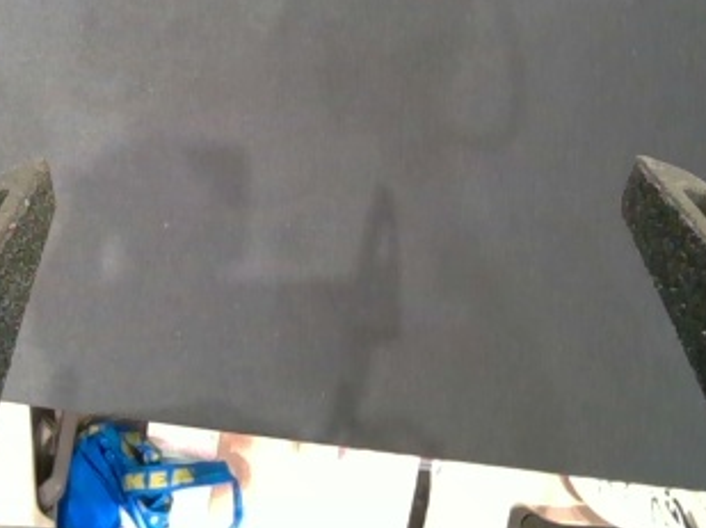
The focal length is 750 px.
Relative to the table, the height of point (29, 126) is 0 millimeters.
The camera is 264 millimeters above the table.
